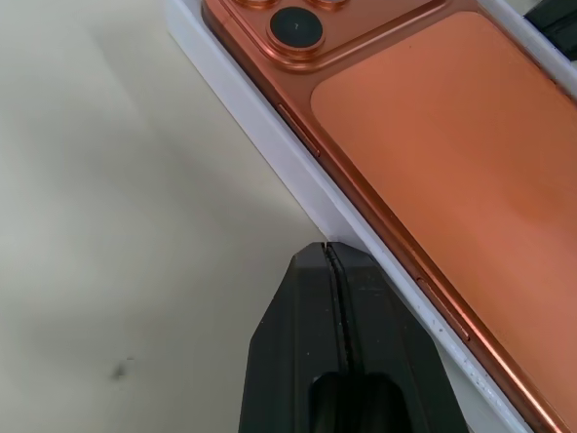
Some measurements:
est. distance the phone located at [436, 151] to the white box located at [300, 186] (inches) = 1.4
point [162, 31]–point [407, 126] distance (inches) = 3.2
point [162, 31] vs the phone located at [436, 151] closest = phone located at [436, 151]
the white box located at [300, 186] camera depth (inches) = 3.9
